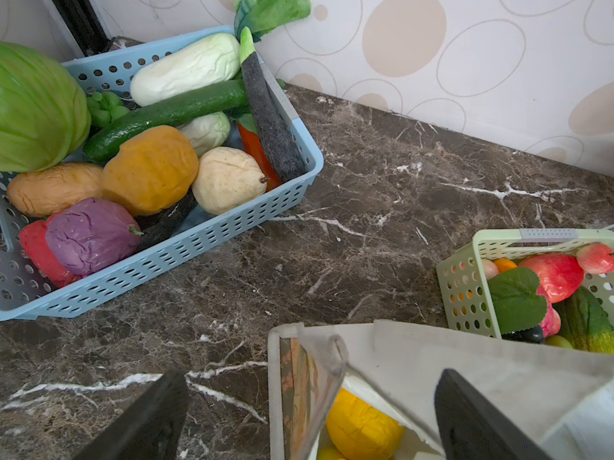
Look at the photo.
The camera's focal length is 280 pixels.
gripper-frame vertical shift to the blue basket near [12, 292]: down by 2.0 inches
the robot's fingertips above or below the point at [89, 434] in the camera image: above
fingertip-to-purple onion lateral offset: left by 6.1 inches
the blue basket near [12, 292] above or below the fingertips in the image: above
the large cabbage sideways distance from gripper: left by 8.6 inches
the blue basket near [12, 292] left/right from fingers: left by 9.1 inches
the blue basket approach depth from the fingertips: 4.5 inches
